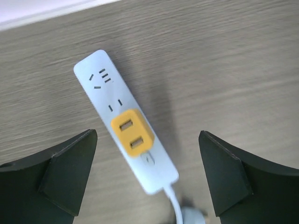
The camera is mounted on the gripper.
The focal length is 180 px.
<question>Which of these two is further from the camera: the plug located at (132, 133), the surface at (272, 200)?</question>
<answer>The plug located at (132, 133).</answer>
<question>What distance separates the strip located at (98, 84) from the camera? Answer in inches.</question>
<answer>About 8.1 in.</answer>
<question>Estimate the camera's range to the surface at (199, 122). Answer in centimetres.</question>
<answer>About 23.1 cm.</answer>
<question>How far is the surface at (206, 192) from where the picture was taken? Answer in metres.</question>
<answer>About 0.232 m.</answer>
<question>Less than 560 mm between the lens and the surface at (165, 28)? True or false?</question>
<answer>True.</answer>
